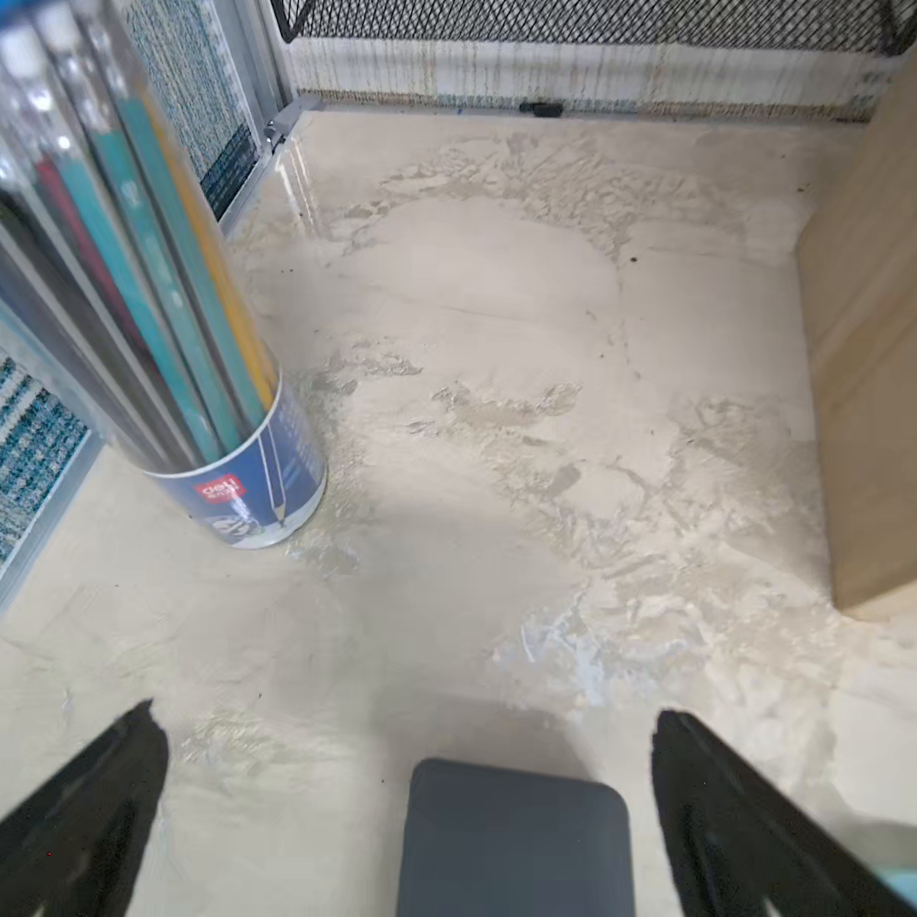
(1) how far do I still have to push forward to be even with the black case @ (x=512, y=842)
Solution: roughly 30 millimeters
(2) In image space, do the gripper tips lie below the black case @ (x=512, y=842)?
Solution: no
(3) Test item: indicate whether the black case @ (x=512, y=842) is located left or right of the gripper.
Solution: right
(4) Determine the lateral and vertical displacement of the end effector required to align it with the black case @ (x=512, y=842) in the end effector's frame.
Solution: right: 32 millimeters and down: 92 millimeters
